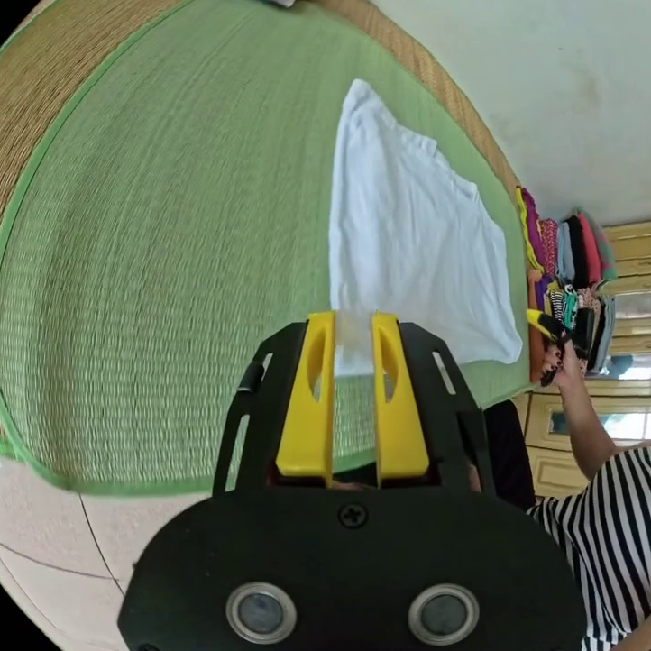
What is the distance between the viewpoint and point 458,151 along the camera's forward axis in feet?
2.015

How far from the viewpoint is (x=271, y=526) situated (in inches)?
1.81

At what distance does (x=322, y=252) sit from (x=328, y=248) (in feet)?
0.038

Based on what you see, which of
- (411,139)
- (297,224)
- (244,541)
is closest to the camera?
(244,541)

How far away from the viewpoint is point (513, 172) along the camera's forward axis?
1119mm

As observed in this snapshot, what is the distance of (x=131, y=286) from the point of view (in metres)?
0.192

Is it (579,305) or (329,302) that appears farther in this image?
(579,305)

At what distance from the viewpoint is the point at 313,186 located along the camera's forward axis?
31.3 cm

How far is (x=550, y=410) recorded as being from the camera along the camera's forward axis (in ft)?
5.056

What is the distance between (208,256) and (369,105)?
1.272 ft

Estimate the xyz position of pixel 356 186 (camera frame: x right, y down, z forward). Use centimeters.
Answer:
(4.2, -20.4, 33.7)

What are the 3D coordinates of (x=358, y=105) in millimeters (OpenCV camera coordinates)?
(46, -384, 339)

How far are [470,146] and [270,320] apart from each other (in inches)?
38.37

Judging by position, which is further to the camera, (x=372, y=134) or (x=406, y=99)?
(x=406, y=99)

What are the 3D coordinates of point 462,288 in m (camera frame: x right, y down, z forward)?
(0.303, -0.082, 0.507)

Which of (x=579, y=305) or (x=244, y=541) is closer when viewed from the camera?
(x=244, y=541)

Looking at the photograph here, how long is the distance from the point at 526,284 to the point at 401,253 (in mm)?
1068

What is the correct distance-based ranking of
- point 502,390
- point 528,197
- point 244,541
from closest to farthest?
point 244,541, point 502,390, point 528,197

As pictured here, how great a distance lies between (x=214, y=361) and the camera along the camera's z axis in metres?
0.235

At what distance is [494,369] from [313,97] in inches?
31.43

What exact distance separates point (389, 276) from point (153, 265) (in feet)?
0.989

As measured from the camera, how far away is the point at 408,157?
42.1 cm

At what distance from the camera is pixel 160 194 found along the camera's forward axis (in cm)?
20.7
